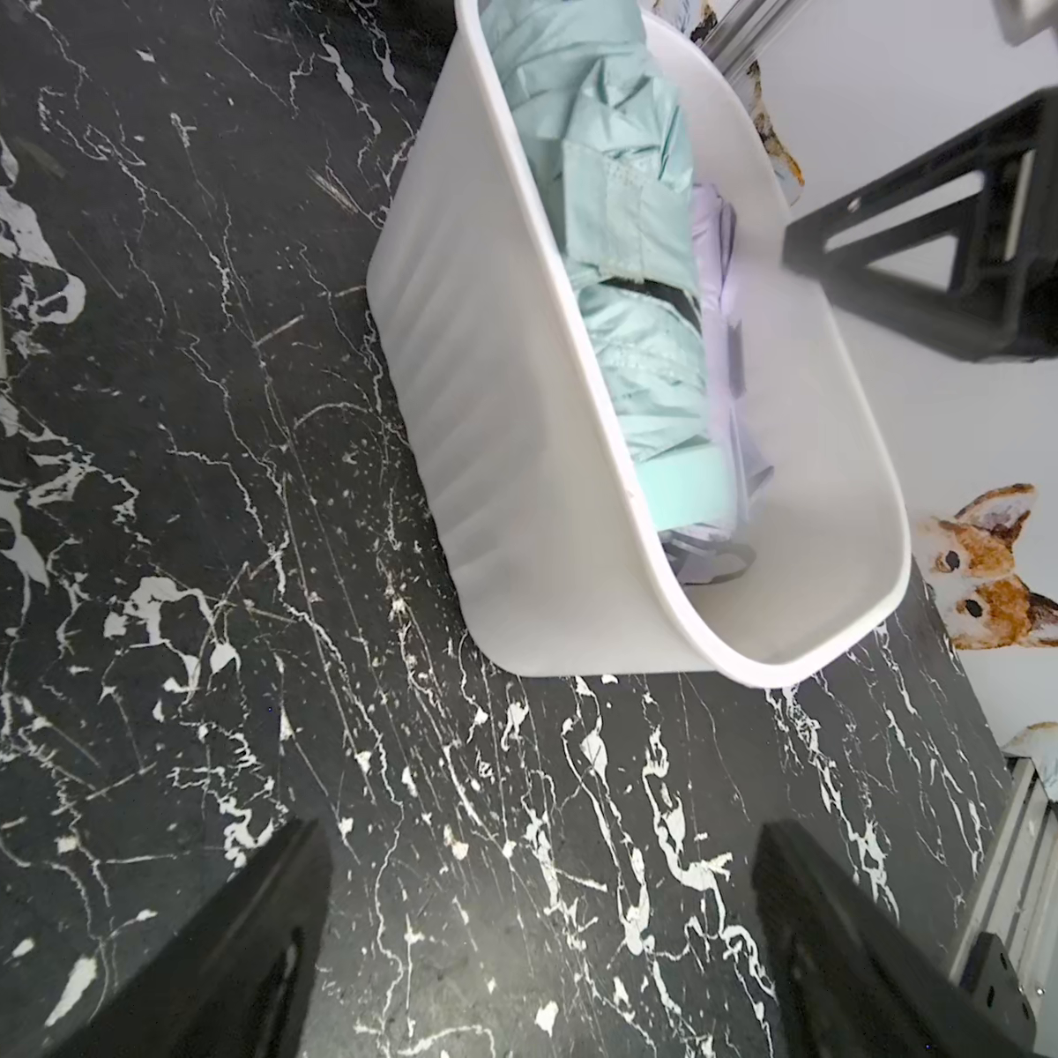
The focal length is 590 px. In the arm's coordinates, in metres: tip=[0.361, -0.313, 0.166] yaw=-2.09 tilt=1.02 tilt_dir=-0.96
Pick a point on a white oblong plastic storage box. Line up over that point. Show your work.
White oblong plastic storage box: pixel (574, 600)
Where the gripper would land: (303, 820)
Offset right in the picture ≈ 0.053 m
Offset up in the picture ≈ 0.062 m
Picture right, in the arm's axes = (cos(yaw), sin(yaw)) = (cos(-2.09), sin(-2.09)) = (-0.496, -0.868)
Picture up, in the arm's axes = (-sin(yaw), cos(yaw)) = (0.868, -0.496)
Move = offset right × picture right + offset up × picture up = 0.053 × (-0.496, -0.868) + 0.062 × (0.868, -0.496) = (0.028, -0.077) m
New position = tip + move = (0.361, -0.313) + (0.028, -0.077) = (0.389, -0.390) m
Distance to move = √(0.028² + (-0.077)²) = 0.082 m
Already lined up (within 0.02 m)? 0.082 ≥ 0.02, so no
